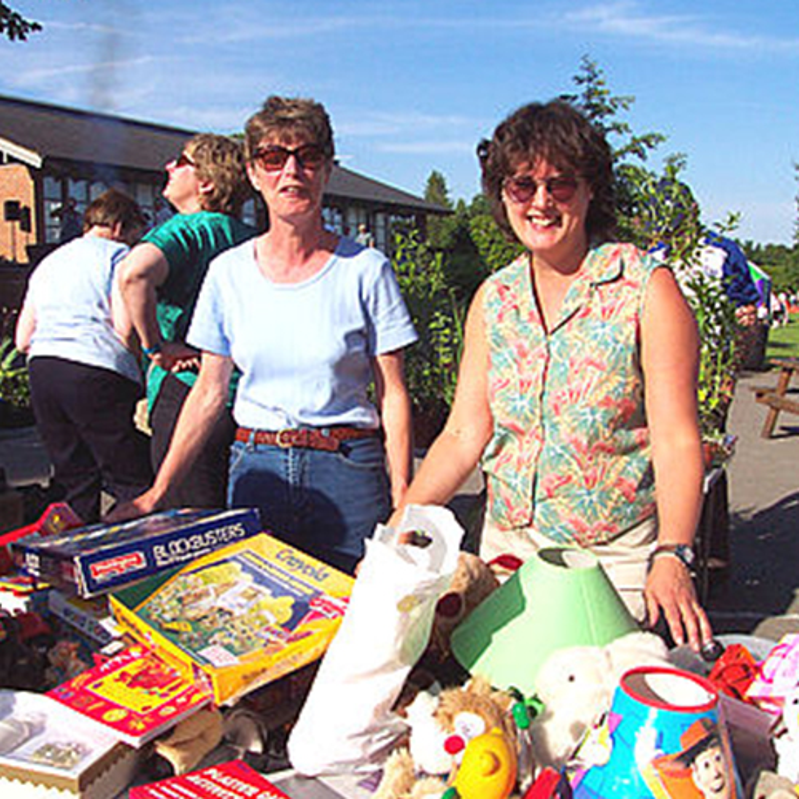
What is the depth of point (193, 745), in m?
1.50
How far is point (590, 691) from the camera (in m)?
1.40
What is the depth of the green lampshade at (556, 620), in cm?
157.4
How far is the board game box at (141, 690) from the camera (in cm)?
152.1
